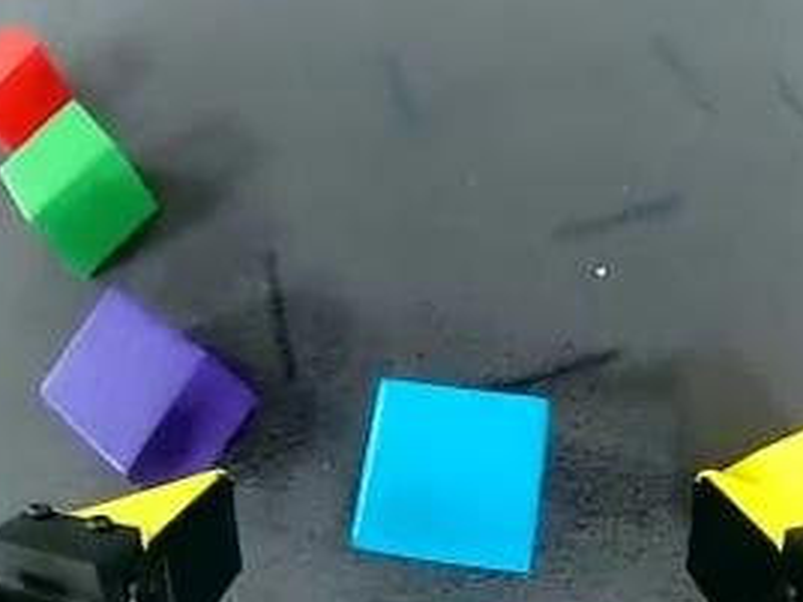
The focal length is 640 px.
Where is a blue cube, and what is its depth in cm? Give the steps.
Pixel: (456, 459)
Opposite edges: (364, 465), (539, 487)
Size in the image = sqrt((539 - 364)^2 + (487 - 465)^2) = 176 px
Actual size: about 2.9 cm
Distance from the camera = focal length * actual size / size in the image = 640 * 2.9 / 176 = 10.5 cm
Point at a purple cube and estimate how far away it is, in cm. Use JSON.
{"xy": [157, 402], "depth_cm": 10.3}
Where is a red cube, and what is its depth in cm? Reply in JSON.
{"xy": [10, 85], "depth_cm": 15.5}
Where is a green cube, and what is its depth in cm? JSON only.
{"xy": [79, 190], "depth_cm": 13.3}
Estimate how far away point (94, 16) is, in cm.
20.8
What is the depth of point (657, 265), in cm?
15.1
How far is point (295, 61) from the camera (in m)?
0.187
